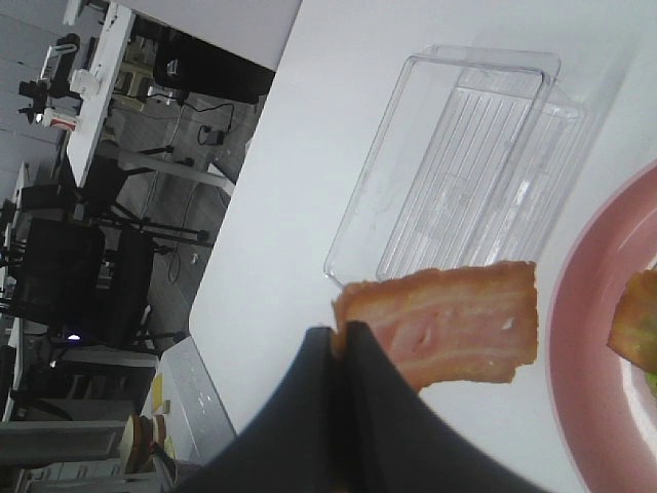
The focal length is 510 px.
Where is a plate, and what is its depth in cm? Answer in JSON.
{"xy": [606, 405], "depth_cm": 25.8}
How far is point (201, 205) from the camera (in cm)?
299.2
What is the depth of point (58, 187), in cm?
292.9
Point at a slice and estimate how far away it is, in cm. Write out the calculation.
Pixel: (632, 336)
Edge pixels: (632, 275), (632, 363)
Apparent size = 363 − 275 = 88 px
Physical size ≈ 4.1 cm
Distance = focal length × physical size ÷ apparent size = 510 × 4.1 ÷ 88 = 23.8 cm
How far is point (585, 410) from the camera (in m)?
0.260
